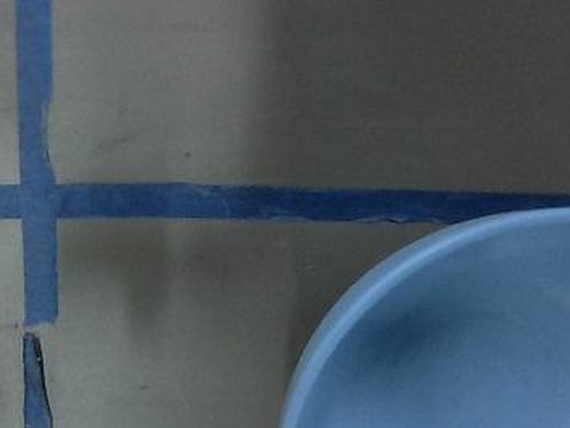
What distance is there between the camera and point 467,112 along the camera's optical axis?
208mm

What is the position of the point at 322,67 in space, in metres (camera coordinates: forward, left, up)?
(0.201, -0.009, 0.038)

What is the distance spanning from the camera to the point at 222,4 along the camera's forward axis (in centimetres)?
19.4

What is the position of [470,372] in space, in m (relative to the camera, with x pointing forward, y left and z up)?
(0.213, -0.051, -0.044)

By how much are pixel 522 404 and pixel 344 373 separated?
5.2cm

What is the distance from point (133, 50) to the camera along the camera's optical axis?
0.193 m

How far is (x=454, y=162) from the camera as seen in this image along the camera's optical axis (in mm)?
210

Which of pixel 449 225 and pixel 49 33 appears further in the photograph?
pixel 449 225

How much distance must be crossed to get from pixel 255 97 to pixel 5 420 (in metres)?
0.116

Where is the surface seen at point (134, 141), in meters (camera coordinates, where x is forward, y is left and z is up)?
(0.197, 0.040, 0.019)

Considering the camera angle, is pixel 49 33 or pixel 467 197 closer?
pixel 49 33

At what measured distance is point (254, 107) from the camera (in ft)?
0.656

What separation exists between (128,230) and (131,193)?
10mm

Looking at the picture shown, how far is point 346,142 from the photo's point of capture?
205 mm

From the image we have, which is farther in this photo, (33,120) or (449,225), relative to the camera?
(449,225)

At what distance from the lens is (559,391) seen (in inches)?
8.60

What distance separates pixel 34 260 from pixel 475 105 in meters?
0.126

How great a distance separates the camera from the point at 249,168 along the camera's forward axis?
20.3 centimetres

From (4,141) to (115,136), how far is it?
0.097 ft

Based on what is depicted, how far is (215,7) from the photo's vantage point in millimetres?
194

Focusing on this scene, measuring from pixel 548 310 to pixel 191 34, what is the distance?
120 millimetres
